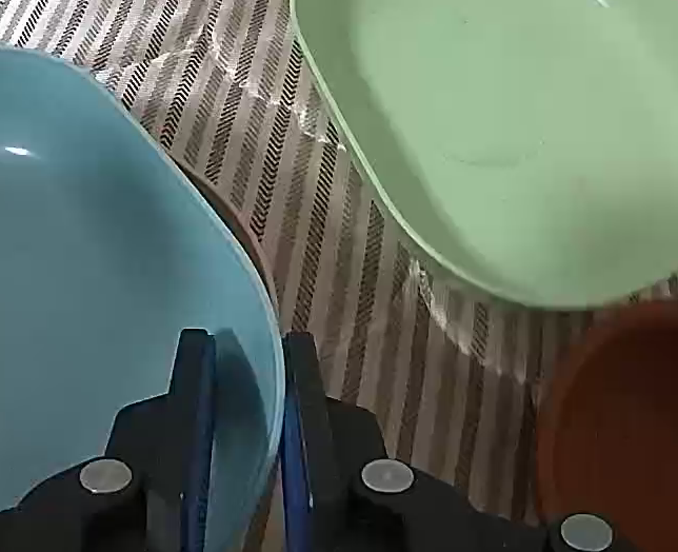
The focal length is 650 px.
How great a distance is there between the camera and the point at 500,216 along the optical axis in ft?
0.607

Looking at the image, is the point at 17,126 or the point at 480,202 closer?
the point at 17,126

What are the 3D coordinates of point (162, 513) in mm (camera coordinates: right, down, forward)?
(-21, 30, 75)

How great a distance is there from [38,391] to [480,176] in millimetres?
135

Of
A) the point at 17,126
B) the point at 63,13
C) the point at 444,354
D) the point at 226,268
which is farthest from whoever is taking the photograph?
the point at 63,13

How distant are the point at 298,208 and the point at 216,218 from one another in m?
0.060

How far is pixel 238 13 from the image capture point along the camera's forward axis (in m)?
0.204

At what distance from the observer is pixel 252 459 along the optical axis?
0.352 feet

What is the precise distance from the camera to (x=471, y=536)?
0.072 meters

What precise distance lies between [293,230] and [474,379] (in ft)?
0.206

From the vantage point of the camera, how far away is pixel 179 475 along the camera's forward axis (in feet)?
0.265

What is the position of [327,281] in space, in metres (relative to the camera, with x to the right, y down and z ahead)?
(-0.003, 0.002, 0.171)

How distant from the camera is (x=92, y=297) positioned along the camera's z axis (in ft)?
0.458

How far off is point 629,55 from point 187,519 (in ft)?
0.697

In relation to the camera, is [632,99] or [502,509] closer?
[502,509]

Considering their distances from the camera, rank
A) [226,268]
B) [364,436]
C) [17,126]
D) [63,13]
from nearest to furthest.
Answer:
[364,436] < [226,268] < [17,126] < [63,13]

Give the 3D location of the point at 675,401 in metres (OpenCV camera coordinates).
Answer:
(0.085, 0.034, 0.146)

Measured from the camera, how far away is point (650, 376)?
0.146 metres

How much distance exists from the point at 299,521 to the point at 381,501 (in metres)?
0.011

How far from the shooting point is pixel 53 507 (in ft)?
0.226

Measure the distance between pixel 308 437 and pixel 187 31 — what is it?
0.520ft

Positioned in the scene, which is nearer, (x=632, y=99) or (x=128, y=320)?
(x=128, y=320)

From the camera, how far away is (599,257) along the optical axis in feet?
0.600
